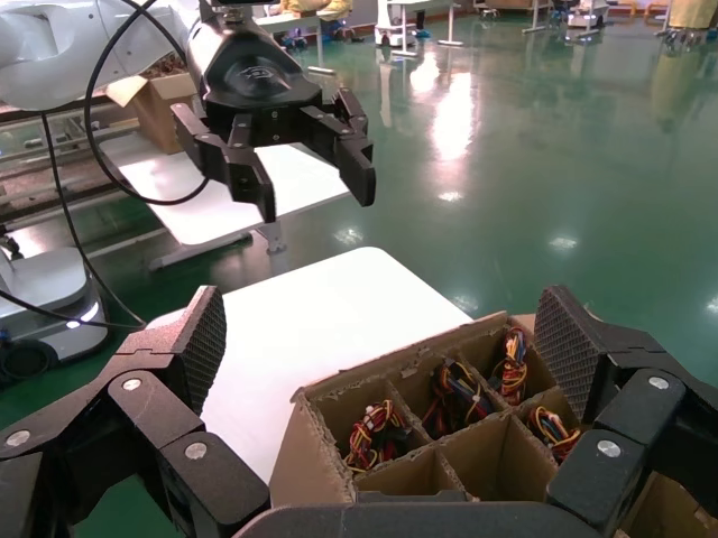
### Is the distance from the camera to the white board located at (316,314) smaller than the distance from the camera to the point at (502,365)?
no

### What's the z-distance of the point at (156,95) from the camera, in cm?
177.1 centimeters

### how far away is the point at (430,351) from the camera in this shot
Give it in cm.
51.4 centimeters

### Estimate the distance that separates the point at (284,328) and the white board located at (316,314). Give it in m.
0.075 meters

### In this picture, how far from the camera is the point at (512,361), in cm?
47.3 centimeters

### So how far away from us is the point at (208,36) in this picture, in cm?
37.0 centimeters

